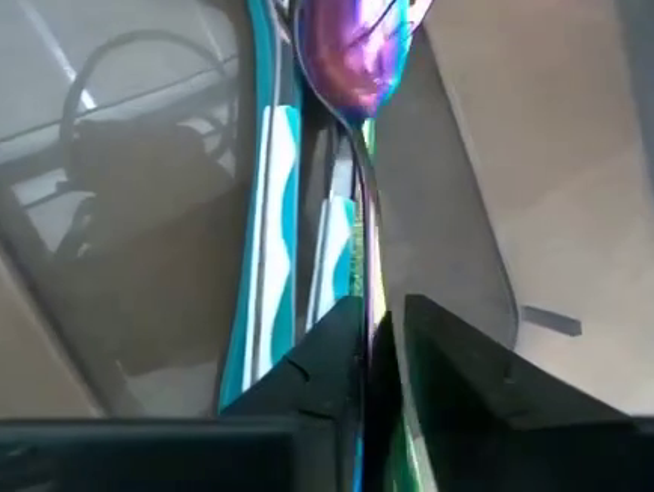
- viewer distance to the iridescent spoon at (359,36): 4 inches
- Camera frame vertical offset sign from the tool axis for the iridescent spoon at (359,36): up
